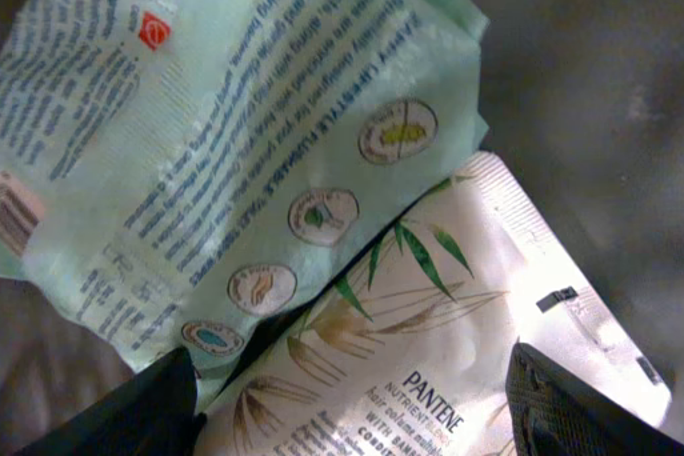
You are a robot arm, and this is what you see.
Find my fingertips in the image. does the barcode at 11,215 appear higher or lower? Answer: Higher
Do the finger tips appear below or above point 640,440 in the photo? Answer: Above
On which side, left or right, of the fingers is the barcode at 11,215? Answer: Left
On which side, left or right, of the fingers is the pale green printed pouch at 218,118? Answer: Left
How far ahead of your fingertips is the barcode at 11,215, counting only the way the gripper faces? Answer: Around 0.3 in
